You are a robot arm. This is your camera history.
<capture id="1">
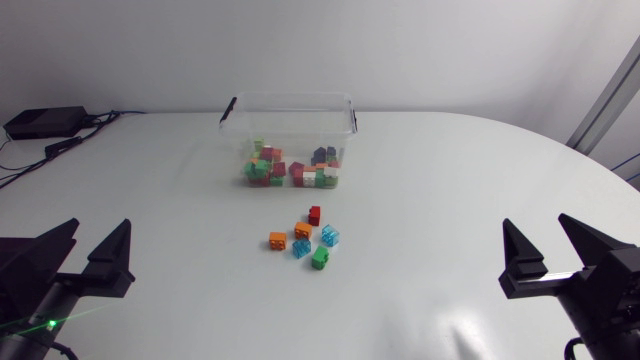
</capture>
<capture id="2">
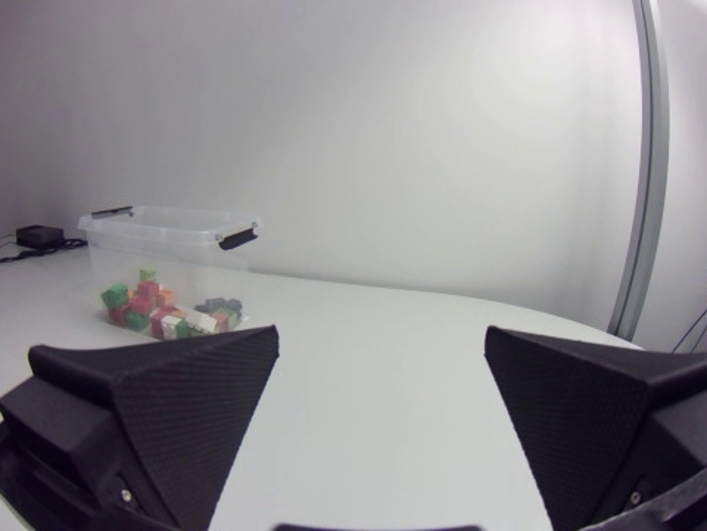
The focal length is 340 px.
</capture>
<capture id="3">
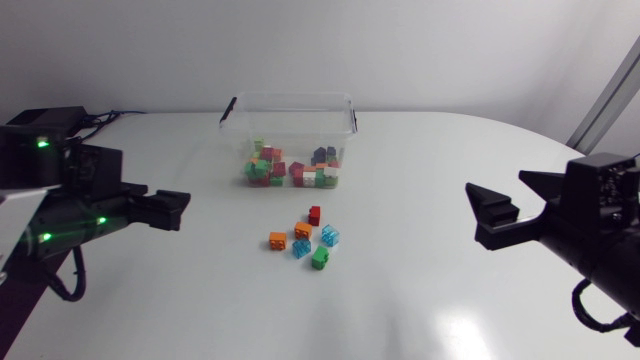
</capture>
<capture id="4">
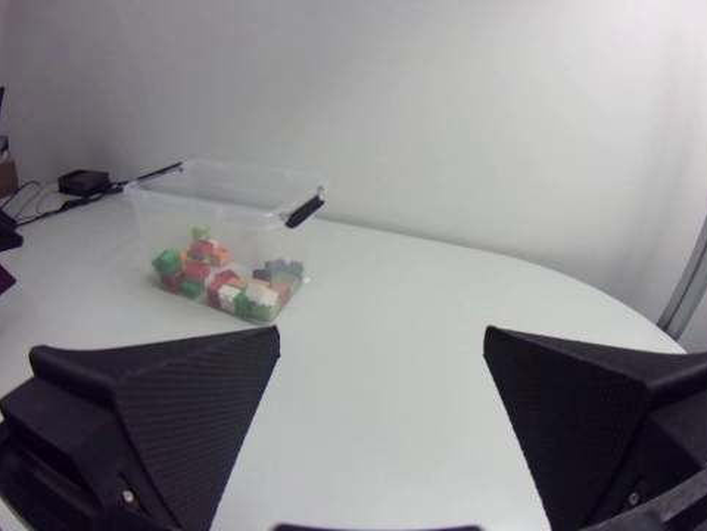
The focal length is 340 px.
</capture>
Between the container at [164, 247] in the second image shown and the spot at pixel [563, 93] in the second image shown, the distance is 92.2 cm.
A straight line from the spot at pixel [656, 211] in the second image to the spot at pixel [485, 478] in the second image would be 61.3 cm long.
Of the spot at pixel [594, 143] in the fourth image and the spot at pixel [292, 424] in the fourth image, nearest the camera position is the spot at pixel [292, 424] in the fourth image.
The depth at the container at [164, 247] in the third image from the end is 38.8 cm.
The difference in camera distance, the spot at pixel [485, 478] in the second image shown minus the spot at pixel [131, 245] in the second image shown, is -14.1 cm.
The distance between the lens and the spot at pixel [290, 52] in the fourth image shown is 65.1 cm.
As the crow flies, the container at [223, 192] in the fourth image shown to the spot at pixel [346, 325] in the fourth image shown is 31.9 cm.
